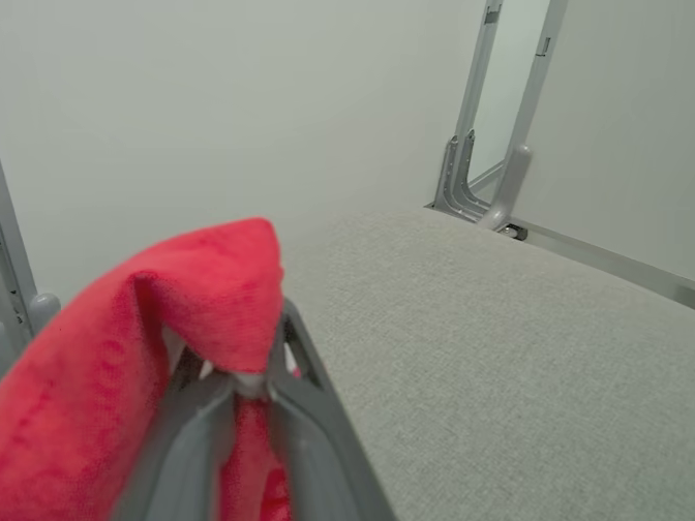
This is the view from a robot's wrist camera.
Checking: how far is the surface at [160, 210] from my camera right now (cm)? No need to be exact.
The camera sees the surface at [160, 210] at a depth of 69 centimeters.
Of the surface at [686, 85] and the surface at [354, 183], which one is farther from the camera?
In terms of distance to the camera, between the surface at [354, 183] and the surface at [686, 85] the larger belongs to the surface at [354, 183].
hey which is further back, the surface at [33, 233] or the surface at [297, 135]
As for the surface at [33, 233] and the surface at [297, 135], the farther away is the surface at [297, 135].
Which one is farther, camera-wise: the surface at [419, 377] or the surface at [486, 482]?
Between the surface at [419, 377] and the surface at [486, 482], the greater distance from the camera belongs to the surface at [419, 377].
